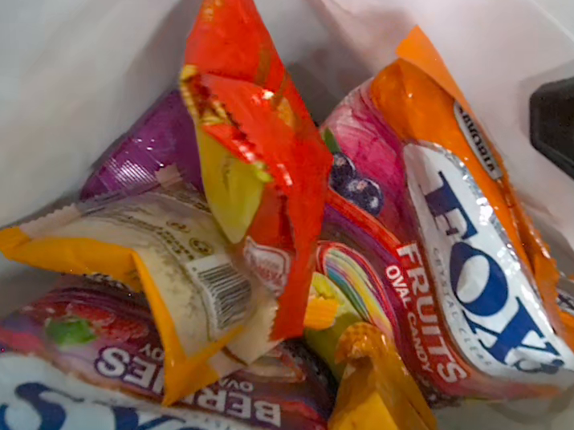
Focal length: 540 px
The image puts point [217, 62] at a depth of 15 cm.
The nearer to the camera, of point [320, 383] and point [172, 245], is point [172, 245].
In camera coordinates, point [431, 281] has a depth of 17 cm.
The distance between the camera and point [330, 152] comes out to 18 cm.
Point [154, 146] lies at roughly 22 cm from the camera.
The straight-line distance between point [154, 146] and point [330, 152] is 8 cm.
